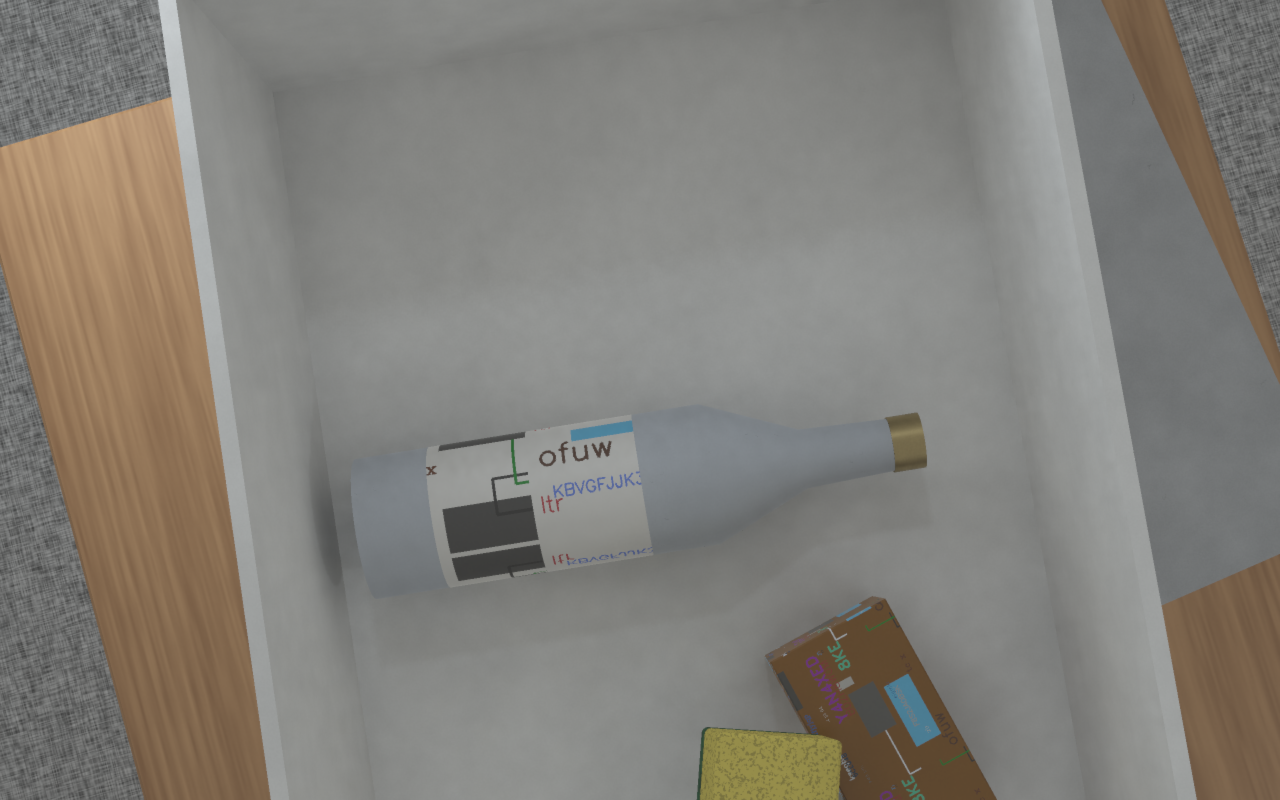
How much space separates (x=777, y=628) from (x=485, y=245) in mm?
269

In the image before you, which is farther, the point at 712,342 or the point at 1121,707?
the point at 712,342

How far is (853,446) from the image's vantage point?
1028 millimetres

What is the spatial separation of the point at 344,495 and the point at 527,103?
243 millimetres

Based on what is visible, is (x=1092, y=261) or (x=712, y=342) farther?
(x=712, y=342)

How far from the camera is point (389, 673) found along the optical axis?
1.076 m

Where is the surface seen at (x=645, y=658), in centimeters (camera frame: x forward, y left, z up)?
(107.4, -0.3, -14.2)

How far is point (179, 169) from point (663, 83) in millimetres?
279

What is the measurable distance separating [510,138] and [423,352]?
0.428 feet

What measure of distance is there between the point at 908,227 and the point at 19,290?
50.3 cm

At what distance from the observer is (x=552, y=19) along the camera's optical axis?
3.445 ft

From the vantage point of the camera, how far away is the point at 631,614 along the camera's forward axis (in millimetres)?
1076

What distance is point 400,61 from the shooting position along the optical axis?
108.4 centimetres

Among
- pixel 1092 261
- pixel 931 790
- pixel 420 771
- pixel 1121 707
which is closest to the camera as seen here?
pixel 1092 261

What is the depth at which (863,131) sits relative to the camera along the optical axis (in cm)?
109.6

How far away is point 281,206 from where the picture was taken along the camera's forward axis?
107.5cm

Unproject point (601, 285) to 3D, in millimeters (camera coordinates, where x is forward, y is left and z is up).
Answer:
(1092, 22, 64)

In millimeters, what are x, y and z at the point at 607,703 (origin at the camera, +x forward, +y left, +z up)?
(1072, 18, -167)

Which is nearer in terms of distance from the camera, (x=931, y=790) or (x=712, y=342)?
(x=931, y=790)

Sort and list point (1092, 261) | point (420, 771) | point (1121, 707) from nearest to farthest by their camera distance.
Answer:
point (1092, 261) → point (1121, 707) → point (420, 771)

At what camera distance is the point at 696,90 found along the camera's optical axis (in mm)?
1100

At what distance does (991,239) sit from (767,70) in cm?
15.8

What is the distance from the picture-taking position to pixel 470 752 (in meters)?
1.072
